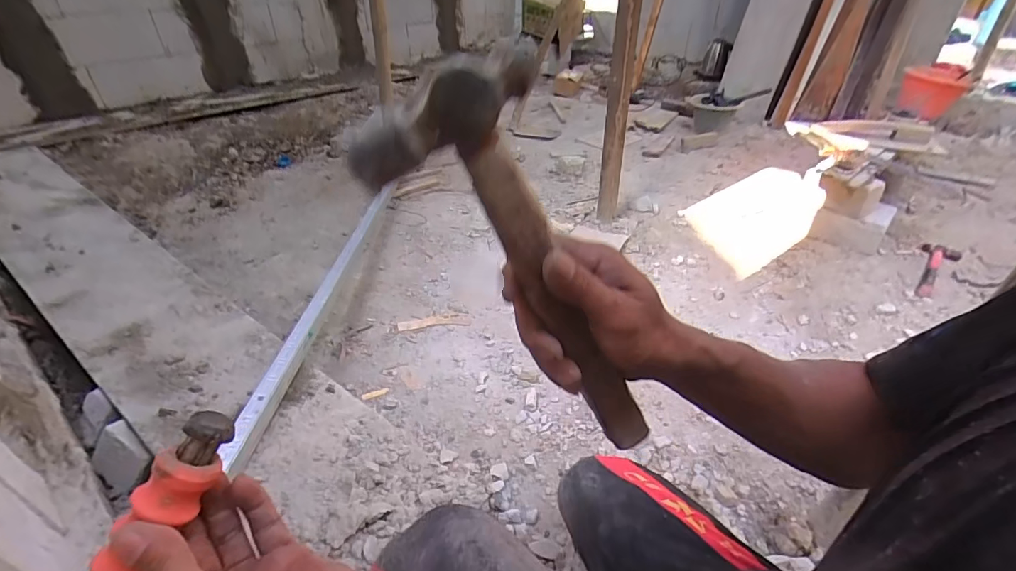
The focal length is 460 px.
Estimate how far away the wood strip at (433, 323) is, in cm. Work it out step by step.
Opposite edges: (395, 326), (471, 318)
Physical span across the line of sight: about 20.3 cm
Span in pixels = sqrt((471 - 395)^2 + (326 - 318)^2) = 76 px
Distance = focal length * physical span / span in pixels = 460 * 20.3 / 76 = 122.9 cm
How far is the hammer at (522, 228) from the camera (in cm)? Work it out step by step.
Opposite edges: (502, 42), (624, 449)
Physical span across the line of sight: about 26.1 cm
Span in pixels = sqrt((624 - 502)^2 + (449 - 42)^2) = 425 px
Distance = focal length * physical span / span in pixels = 460 * 26.1 / 425 = 28.2 cm
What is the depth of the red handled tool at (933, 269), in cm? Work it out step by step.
Opposite edges: (928, 243), (928, 297)
Physical span across the line of sight: about 16.4 cm
Span in pixels = 297 - 243 = 54 px
Distance = focal length * physical span / span in pixels = 460 * 16.4 / 54 = 139.7 cm
